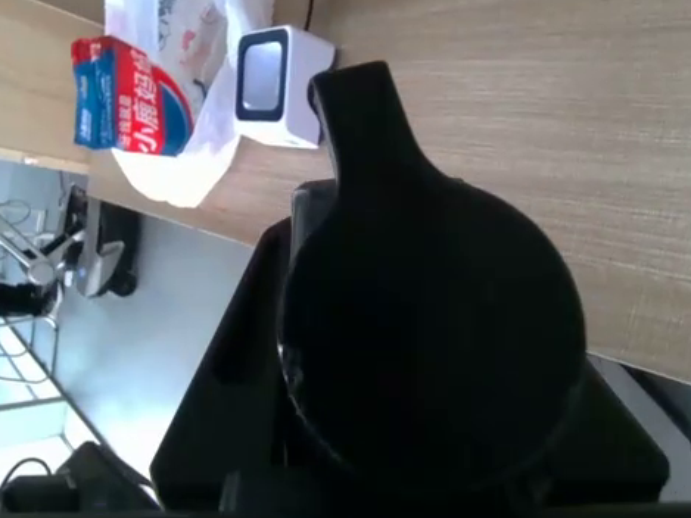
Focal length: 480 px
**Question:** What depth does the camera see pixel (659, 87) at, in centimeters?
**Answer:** Pixel (659, 87) has a depth from the camera of 31.9 cm.

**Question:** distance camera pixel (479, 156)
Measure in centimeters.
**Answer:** The camera is separated from pixel (479, 156) by 39.6 cm.

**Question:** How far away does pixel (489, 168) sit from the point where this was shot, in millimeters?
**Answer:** Along the camera's viewing axis, pixel (489, 168) is 390 mm out.

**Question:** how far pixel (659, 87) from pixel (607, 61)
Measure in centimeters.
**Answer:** The distance from pixel (659, 87) to pixel (607, 61) is 4.0 cm.

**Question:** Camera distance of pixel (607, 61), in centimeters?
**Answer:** From the viewpoint of this photo, pixel (607, 61) is 34.0 cm away.

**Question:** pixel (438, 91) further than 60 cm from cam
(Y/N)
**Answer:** N

